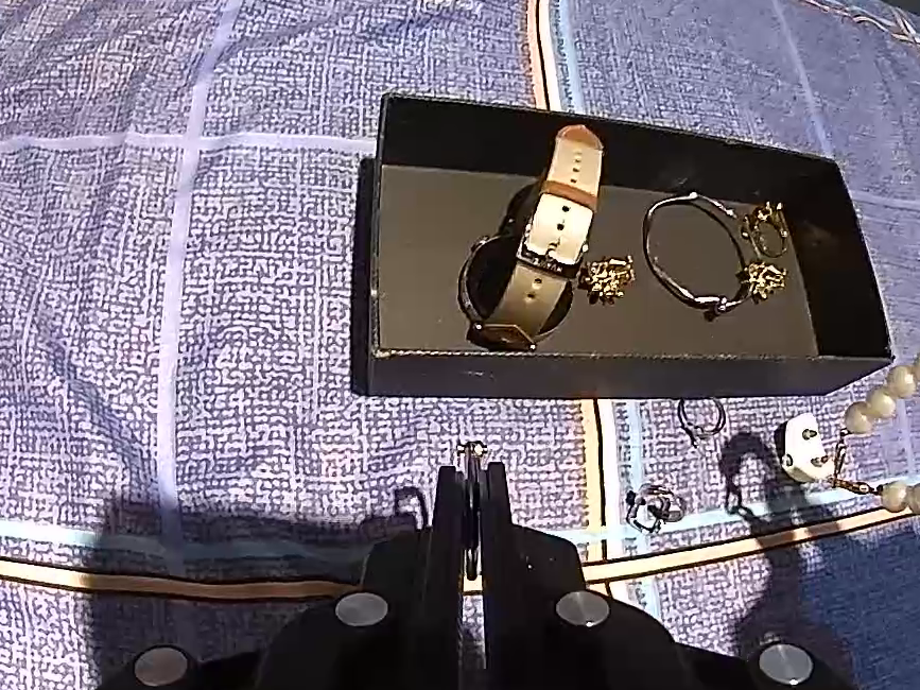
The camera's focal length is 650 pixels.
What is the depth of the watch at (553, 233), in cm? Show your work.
Real size ≈ 7.0 cm
Endpoints: (478, 338), (601, 168)
Size in the image = √((601 − 478)² + (338 − 168)²) = 210 px
Depth = focal length × real size / size in the image = 650 × 7.0 / 210 = 21.7 cm
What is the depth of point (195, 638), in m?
0.164
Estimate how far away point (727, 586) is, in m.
0.210
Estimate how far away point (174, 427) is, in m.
0.193
